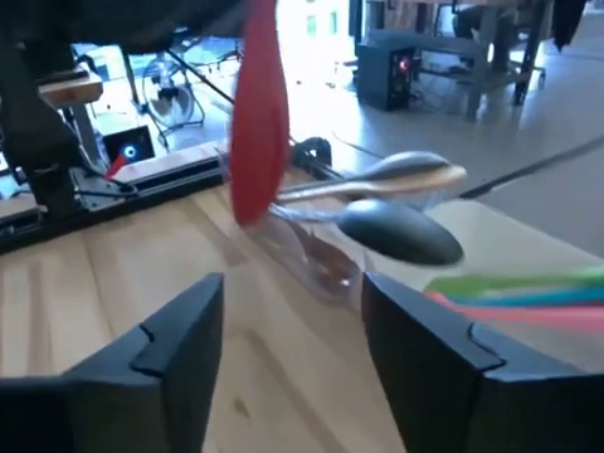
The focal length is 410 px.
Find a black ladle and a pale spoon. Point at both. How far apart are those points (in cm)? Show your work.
Black ladle: at (397, 233), depth ≈ 28.3 cm
Pale spoon: at (415, 171), depth ≈ 38.7 cm
Difference in the image plane ≈ 7.6 cm
Depth difference = 38.7 − 28.3 = 10.4 cm
Straight-line distance = √(difference in the image plane² + depth difference²) = √(7.6² + 10.4²) = 12.9 cm
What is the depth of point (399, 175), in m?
0.40
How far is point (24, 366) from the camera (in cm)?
37.4
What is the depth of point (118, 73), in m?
3.69
